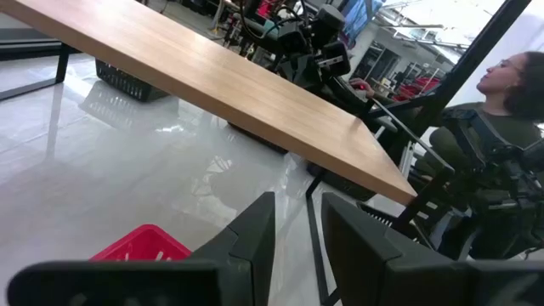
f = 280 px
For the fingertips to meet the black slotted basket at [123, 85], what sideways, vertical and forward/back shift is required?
259 millimetres left, 10 millimetres up and 364 millimetres forward.
